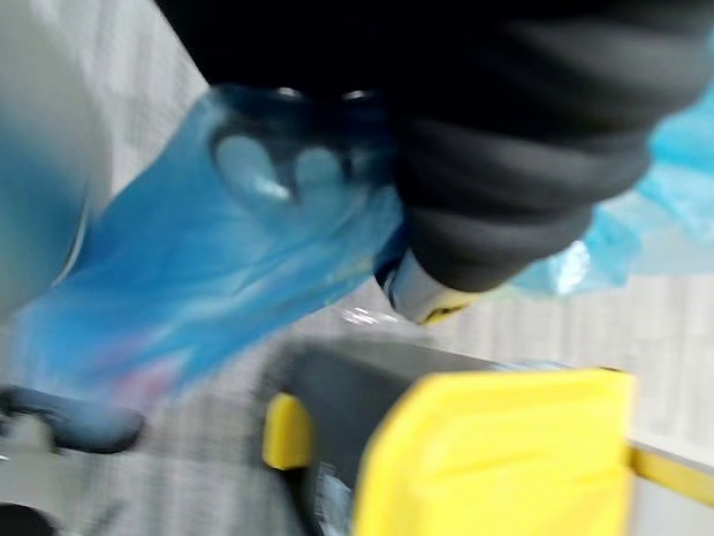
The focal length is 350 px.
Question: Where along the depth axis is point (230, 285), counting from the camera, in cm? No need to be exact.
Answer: Around 11 cm.

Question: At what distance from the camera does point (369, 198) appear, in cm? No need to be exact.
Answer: I'd estimate 10 cm.

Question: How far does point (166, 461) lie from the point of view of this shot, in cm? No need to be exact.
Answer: 53 cm, roughly.

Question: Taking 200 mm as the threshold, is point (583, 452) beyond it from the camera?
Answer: yes

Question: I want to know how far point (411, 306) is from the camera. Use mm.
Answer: Roughly 102 mm.

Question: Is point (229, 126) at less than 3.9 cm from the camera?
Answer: no

